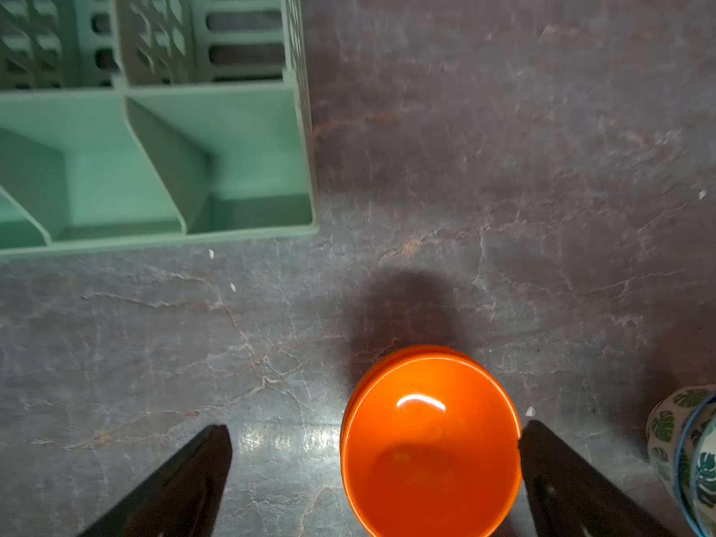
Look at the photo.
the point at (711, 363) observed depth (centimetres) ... 25.9
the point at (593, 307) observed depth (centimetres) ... 25.3
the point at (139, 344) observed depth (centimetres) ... 23.9
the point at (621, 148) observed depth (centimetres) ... 25.2
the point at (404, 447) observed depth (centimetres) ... 22.5
